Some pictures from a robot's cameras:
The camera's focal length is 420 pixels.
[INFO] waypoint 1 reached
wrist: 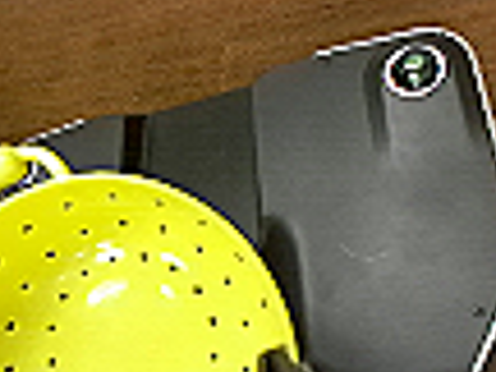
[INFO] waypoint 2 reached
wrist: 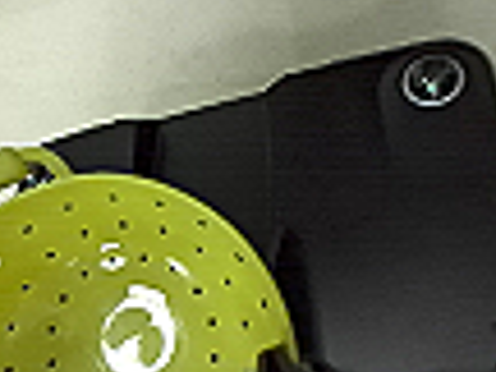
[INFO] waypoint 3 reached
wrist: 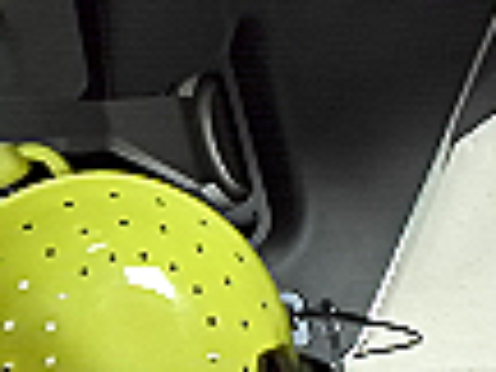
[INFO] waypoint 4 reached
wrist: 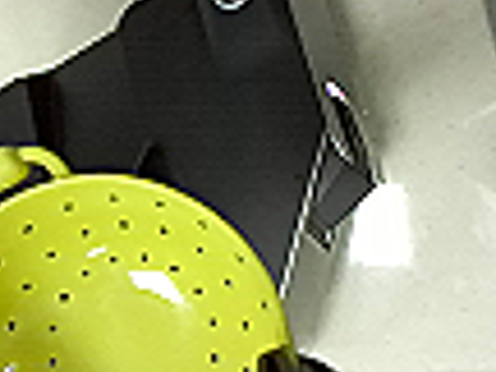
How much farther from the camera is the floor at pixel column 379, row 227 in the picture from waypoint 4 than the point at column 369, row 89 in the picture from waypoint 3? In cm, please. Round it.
34 cm
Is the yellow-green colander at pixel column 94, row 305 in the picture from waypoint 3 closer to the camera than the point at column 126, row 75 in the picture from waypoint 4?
yes
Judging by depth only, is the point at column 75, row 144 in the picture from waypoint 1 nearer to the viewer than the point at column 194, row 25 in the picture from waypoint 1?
yes
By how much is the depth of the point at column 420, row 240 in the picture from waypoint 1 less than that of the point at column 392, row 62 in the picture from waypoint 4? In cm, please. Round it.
29 cm
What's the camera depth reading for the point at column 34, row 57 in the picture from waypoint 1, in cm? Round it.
91 cm
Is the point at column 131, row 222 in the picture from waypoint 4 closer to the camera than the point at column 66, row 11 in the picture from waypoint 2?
yes
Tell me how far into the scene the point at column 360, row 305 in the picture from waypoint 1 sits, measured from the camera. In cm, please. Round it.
39 cm
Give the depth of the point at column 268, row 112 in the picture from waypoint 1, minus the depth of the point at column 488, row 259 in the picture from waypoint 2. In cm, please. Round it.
11 cm
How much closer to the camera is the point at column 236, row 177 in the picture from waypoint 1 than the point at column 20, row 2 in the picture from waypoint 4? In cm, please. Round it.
45 cm
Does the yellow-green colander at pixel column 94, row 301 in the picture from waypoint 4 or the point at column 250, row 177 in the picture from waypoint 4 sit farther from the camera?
the point at column 250, row 177 in the picture from waypoint 4
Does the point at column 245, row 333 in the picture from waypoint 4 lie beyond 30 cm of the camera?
no
